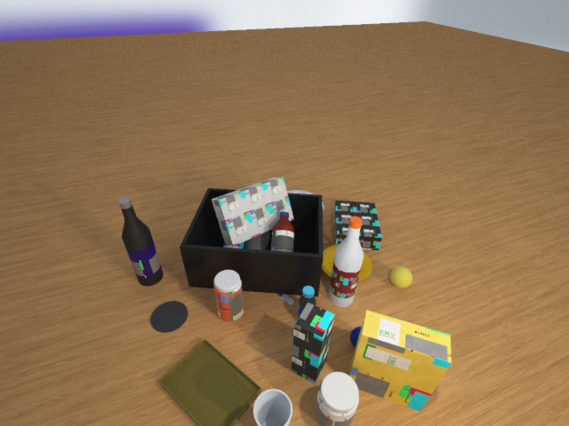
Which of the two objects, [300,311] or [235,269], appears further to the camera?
[235,269]

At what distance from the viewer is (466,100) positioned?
2.444 m

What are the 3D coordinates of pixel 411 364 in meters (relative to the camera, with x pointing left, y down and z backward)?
(-0.254, 0.304, -0.658)

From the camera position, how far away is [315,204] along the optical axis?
114.1 cm

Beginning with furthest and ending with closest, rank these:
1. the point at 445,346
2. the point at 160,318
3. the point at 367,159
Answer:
1. the point at 367,159
2. the point at 160,318
3. the point at 445,346

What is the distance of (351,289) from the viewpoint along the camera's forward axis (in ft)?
3.039

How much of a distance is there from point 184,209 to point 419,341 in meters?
0.996

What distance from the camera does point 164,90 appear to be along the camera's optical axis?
249.2 cm

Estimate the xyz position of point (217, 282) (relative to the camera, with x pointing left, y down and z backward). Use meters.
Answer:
(0.174, 0.181, -0.852)

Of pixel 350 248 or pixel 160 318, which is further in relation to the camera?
pixel 160 318

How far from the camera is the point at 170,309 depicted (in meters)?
0.947

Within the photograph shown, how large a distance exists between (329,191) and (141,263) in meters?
0.828

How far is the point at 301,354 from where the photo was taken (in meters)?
0.744

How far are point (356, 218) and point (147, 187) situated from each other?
1.015 metres

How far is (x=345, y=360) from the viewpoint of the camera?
0.839 metres

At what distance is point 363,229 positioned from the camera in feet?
3.791

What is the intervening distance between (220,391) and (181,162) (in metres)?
1.147
